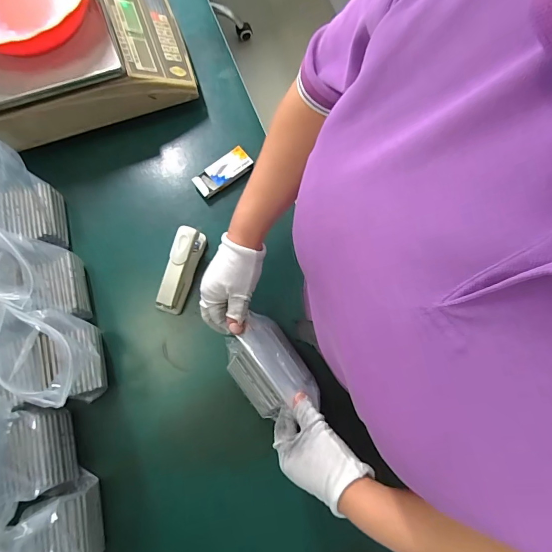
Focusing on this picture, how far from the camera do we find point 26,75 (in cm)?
50.1

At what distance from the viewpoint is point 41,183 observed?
507 millimetres

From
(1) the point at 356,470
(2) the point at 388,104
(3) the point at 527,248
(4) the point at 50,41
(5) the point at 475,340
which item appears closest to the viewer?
(3) the point at 527,248

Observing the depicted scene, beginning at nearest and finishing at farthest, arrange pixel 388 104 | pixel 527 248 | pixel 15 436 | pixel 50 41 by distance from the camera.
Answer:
pixel 527 248 → pixel 388 104 → pixel 15 436 → pixel 50 41

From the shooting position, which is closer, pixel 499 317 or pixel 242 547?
pixel 499 317

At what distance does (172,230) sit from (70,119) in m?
0.213

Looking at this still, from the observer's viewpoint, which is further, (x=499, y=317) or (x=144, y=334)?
(x=144, y=334)

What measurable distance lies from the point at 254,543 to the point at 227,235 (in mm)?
400

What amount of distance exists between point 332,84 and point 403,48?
4.83 inches

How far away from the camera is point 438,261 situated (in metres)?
0.202

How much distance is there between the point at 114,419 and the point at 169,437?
0.078 m

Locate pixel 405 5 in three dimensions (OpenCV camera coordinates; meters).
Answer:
(0.069, -0.146, 0.206)

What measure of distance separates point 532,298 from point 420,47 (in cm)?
14.0

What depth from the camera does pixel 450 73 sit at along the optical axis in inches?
7.59

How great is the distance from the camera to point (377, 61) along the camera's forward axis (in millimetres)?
217

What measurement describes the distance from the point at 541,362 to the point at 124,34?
0.635 metres

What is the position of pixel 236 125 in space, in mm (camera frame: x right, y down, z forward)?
(-66, -239, 590)

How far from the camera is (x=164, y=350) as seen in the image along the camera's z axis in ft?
1.690

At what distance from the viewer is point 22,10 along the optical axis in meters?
0.498

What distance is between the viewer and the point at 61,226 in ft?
1.680

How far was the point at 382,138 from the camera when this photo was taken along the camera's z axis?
0.221 meters

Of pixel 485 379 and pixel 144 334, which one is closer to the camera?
pixel 485 379

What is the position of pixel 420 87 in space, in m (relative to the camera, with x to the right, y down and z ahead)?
(0.077, -0.102, 0.204)
